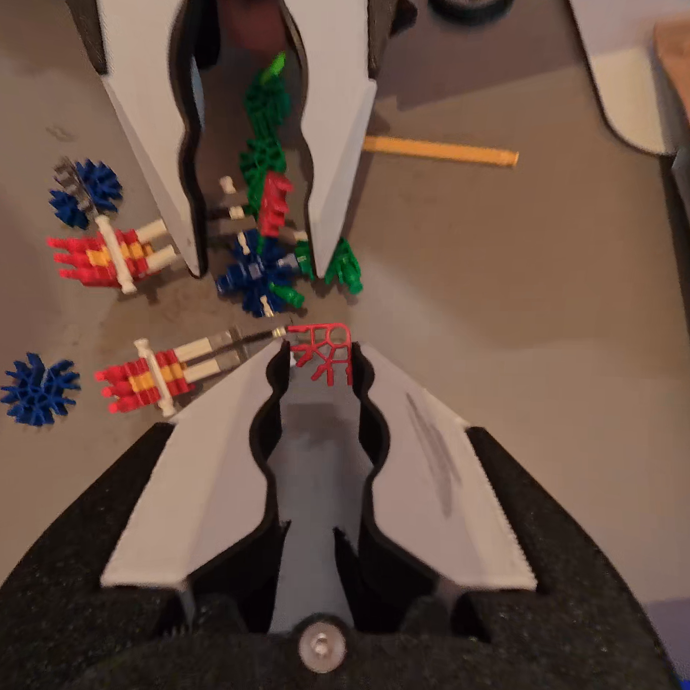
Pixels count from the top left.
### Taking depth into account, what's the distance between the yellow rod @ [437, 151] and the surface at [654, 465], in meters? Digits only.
0.174

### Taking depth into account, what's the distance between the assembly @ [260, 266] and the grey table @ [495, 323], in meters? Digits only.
0.110

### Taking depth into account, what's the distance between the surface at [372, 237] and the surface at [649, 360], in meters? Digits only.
0.137

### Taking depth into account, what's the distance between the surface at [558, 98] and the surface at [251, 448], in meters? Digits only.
0.237

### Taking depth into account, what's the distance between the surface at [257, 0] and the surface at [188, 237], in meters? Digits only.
0.092

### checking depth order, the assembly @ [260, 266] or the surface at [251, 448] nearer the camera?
surface at [251, 448]

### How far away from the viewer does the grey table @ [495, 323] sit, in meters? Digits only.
0.194

